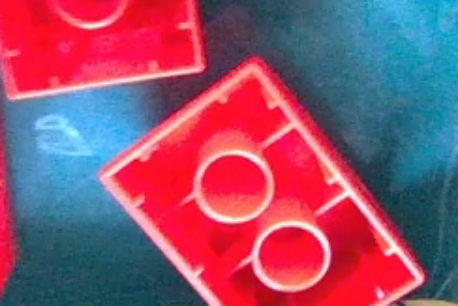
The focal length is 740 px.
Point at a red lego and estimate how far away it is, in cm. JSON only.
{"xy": [235, 186], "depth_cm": 12.6}
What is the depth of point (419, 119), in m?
0.136
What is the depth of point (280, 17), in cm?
13.4
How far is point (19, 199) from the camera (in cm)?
14.5
